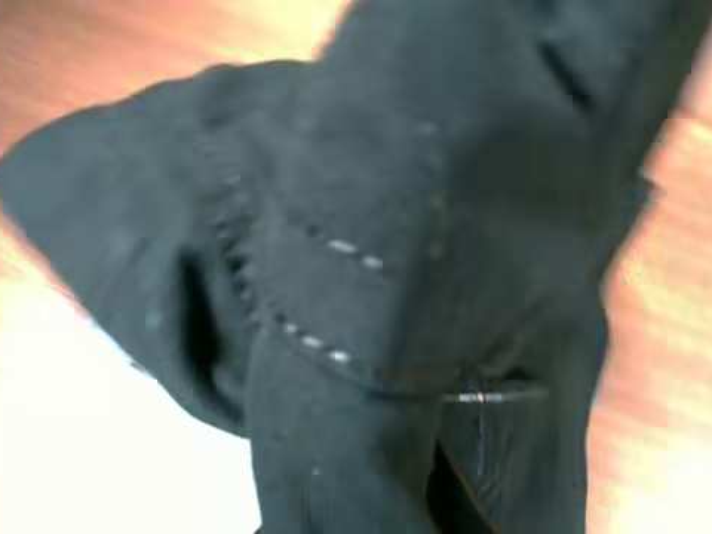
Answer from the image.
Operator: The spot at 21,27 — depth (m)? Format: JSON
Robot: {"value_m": 0.370}
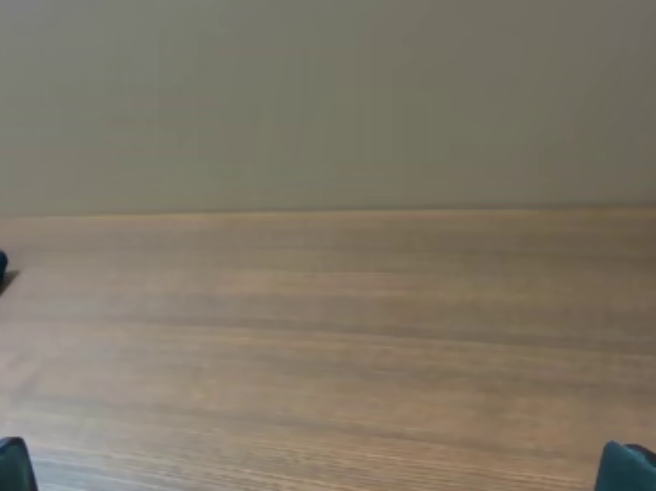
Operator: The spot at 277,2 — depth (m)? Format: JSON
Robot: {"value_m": 0.570}
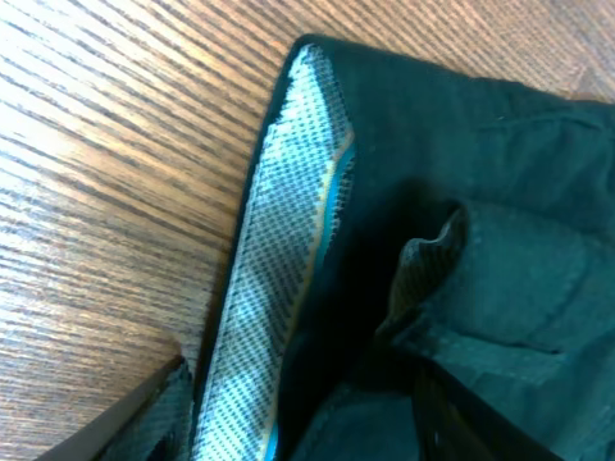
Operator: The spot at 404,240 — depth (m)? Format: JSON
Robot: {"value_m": 0.099}
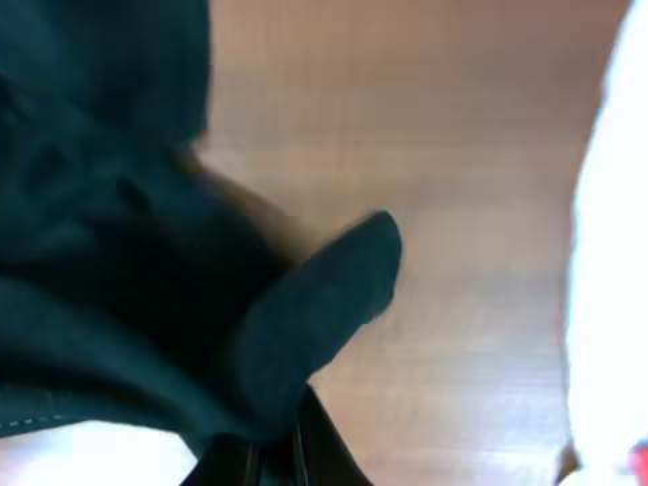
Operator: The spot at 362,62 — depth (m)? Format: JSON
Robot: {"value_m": 0.281}
